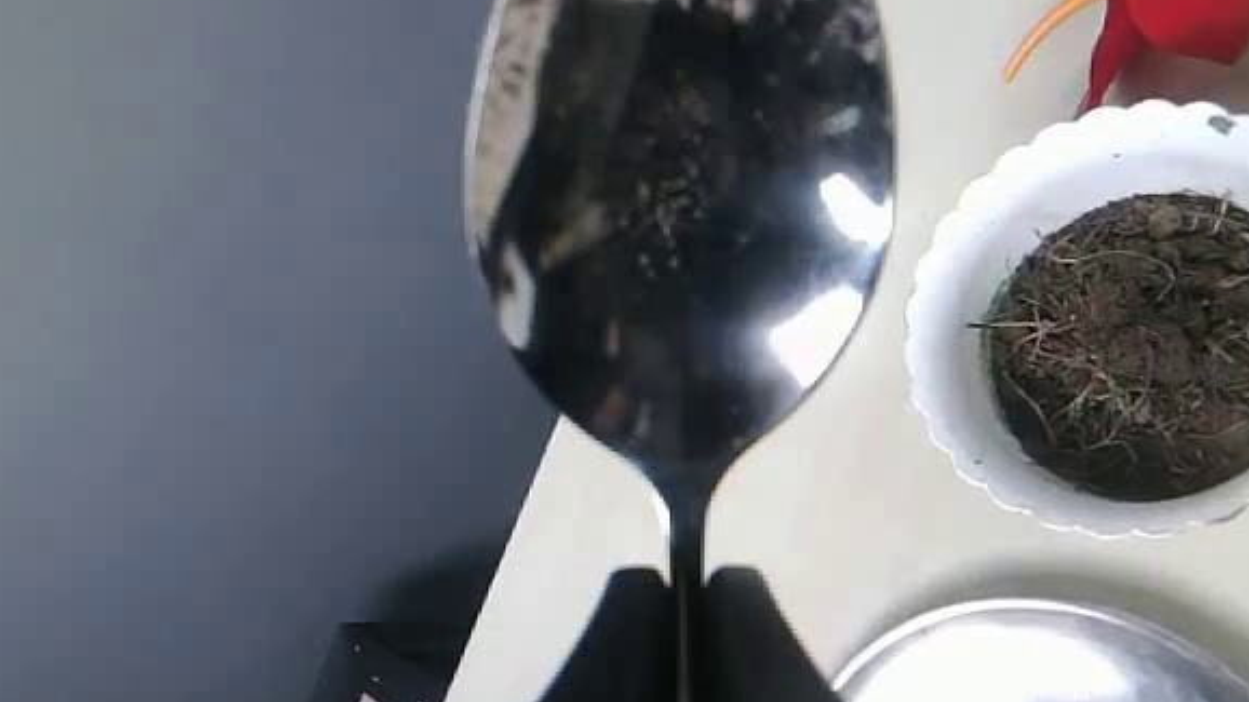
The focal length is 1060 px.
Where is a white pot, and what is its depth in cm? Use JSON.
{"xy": [1155, 145], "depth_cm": 31.2}
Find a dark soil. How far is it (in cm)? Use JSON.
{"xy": [1163, 333], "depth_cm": 31.3}
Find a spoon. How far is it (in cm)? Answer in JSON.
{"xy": [679, 167], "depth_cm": 10.5}
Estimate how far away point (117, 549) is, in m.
0.715
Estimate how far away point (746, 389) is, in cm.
10.9
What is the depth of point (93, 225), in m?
0.632
